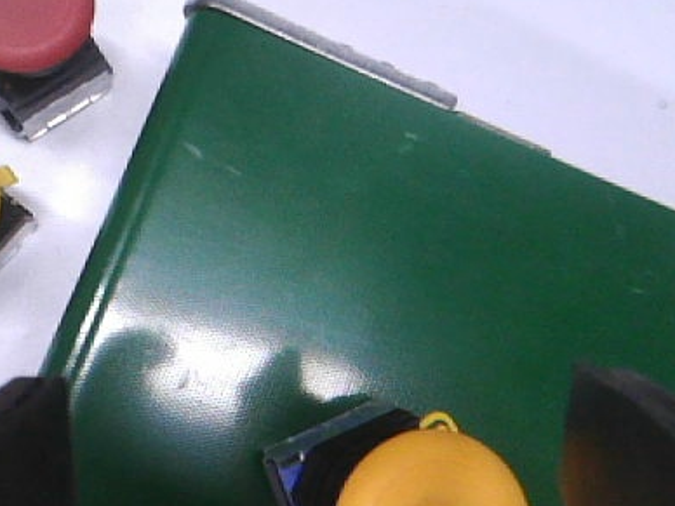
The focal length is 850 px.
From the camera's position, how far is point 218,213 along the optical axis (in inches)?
8.95

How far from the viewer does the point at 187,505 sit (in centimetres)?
21.7

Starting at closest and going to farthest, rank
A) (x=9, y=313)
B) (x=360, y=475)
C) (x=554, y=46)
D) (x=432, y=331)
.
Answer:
(x=360, y=475), (x=432, y=331), (x=9, y=313), (x=554, y=46)

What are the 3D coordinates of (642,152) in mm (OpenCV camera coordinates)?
(120, -40, 340)

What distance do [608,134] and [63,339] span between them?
0.733ft

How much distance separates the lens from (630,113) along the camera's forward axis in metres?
0.340

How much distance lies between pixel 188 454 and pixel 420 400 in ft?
0.209

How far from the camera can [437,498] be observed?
6.15 inches

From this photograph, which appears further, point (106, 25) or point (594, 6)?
point (594, 6)

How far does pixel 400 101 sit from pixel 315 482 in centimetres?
10.8

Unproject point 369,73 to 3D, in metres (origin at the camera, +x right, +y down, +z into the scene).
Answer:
(0.009, -0.051, 0.240)

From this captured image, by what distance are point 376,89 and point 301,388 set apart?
3.38 inches

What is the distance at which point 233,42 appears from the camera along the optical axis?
0.763ft

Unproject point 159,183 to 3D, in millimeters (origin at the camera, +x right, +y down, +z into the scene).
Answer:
(-47, -18, 225)

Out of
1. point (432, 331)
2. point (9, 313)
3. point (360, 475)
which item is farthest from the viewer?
point (9, 313)

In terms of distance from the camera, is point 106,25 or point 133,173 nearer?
point 133,173

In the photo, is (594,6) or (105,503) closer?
(105,503)

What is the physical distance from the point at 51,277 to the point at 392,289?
0.388ft

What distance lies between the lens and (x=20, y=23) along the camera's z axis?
0.707 feet

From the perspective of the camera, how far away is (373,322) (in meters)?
0.234

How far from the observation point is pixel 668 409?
9.9 centimetres

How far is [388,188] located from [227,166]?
1.80 inches

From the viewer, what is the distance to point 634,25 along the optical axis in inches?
13.62
